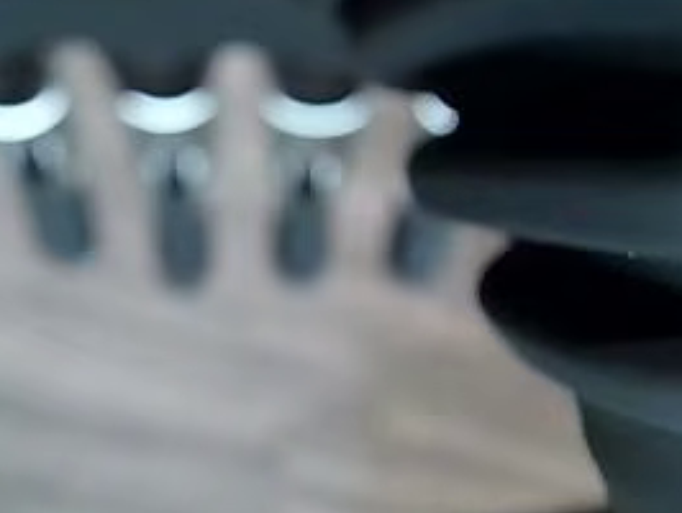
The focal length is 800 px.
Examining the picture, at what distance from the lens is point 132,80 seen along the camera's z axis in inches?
4.76

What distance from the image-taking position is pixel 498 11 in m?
0.074

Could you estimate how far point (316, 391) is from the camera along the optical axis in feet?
2.304

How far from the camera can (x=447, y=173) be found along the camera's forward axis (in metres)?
0.088

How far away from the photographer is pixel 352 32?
90mm

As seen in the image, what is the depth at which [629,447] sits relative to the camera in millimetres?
93

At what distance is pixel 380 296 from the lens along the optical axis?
782 mm

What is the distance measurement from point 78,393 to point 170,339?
0.302ft

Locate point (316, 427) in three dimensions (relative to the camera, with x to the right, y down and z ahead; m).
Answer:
(-0.021, 0.148, 0.686)

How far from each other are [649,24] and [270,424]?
24.56 inches

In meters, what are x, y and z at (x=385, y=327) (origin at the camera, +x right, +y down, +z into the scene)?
(0.042, 0.068, 0.768)

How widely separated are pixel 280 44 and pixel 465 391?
2.294ft

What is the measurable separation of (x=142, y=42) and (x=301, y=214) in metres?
0.064

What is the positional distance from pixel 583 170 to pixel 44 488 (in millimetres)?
568

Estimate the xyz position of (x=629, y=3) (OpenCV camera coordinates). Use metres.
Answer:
(0.021, -0.018, 0.068)

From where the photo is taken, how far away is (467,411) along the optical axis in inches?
30.25

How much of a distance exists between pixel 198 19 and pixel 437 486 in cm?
66.5

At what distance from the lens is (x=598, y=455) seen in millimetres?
101
